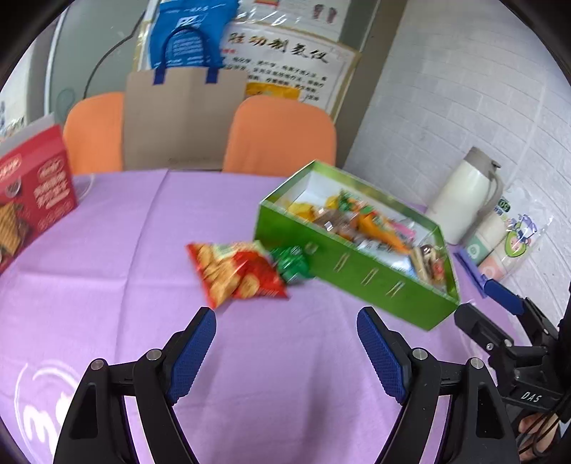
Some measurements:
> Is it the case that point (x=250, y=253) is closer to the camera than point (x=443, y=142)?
yes
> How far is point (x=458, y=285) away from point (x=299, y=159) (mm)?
562 mm
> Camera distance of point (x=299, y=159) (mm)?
651 mm
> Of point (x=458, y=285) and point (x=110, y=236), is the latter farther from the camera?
no
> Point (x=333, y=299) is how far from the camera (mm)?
256 mm
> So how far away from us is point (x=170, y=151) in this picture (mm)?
627 mm
